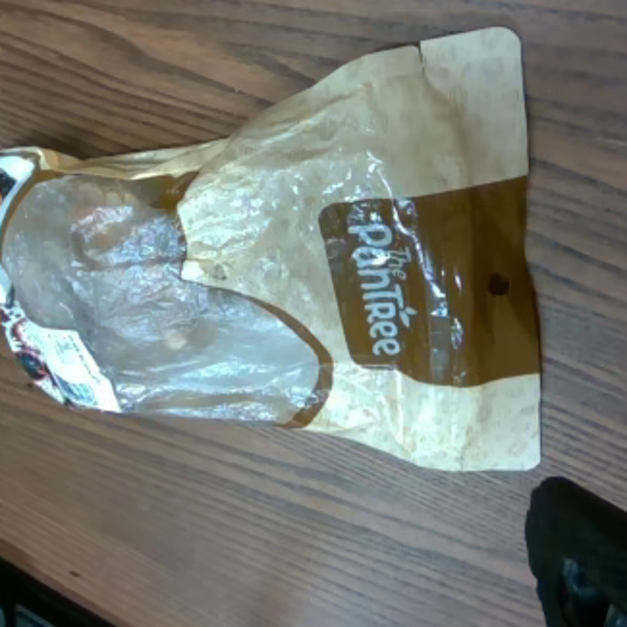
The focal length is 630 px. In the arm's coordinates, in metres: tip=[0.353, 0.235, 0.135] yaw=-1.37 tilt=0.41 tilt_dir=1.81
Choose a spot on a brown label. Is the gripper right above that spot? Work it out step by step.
Brown label: pixel (431, 278)
Spot straight below the gripper: (400, 237)
Error right in the image: about 0.012 m
Error up in the image: about -0.014 m
Image right, in the arm's axes = (cos(yaw), sin(yaw)) = (cos(-1.37), sin(-1.37)) = (0.199, -0.980)
Image up, in the arm's axes = (-sin(yaw), cos(yaw)) = (0.980, 0.199)
Move = error right * image right + error up * image up = 0.012 * (0.199, -0.980) + (-0.014) * (0.980, 0.199) = (-0.011, -0.015) m
Goal = tip + move = (0.353, 0.235) + (-0.011, -0.015) = (0.342, 0.220) m
Distance to move = sqrt((-0.011)^2 + (-0.015)^2) = 0.019 m
Lined up (within 0.02 m)? 0.019 < 0.02, so yes
